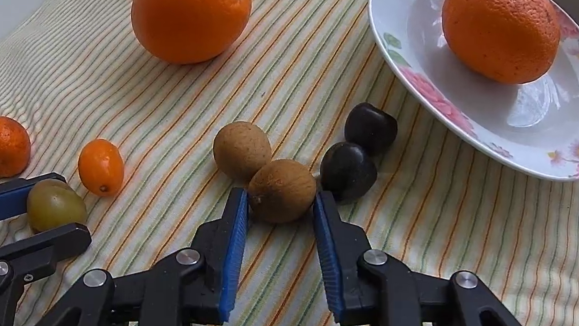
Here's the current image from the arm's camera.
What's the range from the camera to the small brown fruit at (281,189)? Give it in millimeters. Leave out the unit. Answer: 112
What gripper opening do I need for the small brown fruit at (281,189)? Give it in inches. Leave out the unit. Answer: 1.0
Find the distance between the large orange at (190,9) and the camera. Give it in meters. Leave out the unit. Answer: 0.145
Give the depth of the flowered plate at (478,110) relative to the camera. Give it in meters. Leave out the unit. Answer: 0.139
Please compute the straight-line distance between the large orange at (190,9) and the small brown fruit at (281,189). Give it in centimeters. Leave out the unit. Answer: 10.0
